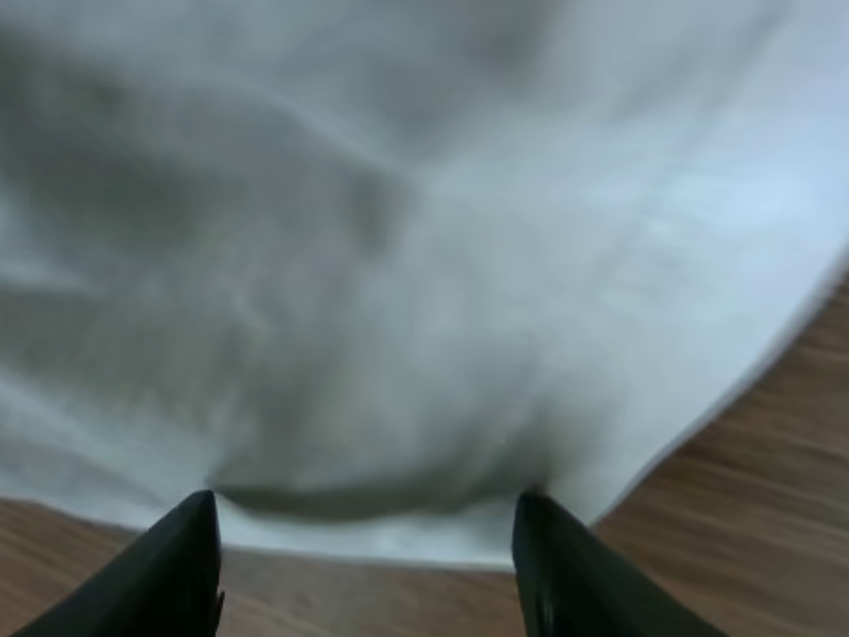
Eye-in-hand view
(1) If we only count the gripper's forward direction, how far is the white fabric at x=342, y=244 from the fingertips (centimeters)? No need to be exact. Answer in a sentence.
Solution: The white fabric at x=342, y=244 lies ahead of the gripper tips, along the gripper axis, by 3 centimeters.
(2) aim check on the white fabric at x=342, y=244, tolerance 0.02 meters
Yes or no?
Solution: no
